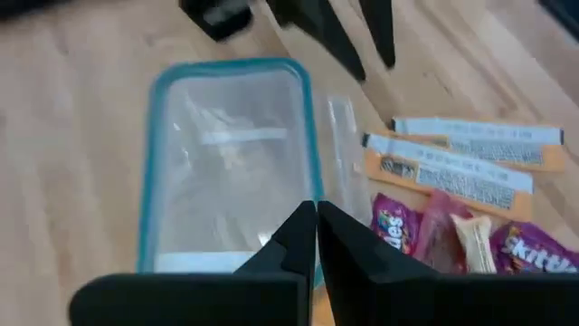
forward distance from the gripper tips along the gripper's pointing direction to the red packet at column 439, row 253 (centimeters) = 9.7
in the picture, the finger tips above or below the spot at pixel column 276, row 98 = below
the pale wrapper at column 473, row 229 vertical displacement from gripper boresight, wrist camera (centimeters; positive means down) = 7.0
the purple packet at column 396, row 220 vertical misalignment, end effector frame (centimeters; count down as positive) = 6.7
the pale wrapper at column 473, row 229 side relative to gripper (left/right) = right
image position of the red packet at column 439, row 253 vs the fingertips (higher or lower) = lower
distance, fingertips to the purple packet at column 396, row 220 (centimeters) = 15.0
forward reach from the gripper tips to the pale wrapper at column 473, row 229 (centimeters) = 10.3
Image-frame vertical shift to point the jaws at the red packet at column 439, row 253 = down
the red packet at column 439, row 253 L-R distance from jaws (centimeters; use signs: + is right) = 10.6
